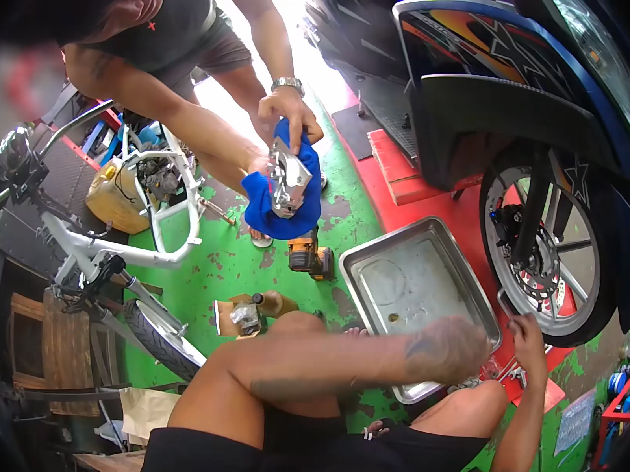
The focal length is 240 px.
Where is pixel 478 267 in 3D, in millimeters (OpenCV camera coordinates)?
(484, 91, 590)

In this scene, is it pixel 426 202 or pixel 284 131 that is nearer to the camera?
pixel 284 131

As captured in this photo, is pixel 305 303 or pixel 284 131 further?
pixel 305 303

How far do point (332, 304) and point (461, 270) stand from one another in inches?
17.92

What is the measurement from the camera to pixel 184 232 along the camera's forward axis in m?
1.231

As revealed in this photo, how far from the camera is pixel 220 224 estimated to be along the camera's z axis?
44.03 inches

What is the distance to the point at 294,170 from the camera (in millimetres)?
345

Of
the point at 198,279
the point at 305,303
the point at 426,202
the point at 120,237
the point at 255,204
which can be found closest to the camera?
the point at 255,204

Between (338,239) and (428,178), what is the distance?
468mm

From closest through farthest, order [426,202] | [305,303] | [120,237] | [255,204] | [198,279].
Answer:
[255,204] → [426,202] → [305,303] → [198,279] → [120,237]

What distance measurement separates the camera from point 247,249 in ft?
3.333

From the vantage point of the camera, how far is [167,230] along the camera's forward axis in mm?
1203

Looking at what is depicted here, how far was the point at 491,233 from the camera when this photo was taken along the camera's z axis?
53.4cm

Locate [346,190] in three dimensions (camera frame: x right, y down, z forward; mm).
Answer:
(135, -193, 1014)

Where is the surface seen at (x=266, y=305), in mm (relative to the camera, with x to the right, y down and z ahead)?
(-145, 208, 694)

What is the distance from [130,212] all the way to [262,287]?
91.7 cm

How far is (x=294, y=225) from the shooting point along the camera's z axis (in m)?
0.409

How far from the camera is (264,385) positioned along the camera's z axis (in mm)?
205

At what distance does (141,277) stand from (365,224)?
4.252ft

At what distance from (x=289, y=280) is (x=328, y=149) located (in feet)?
2.180

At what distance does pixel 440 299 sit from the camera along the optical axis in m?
0.602

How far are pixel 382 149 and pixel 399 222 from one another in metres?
0.241
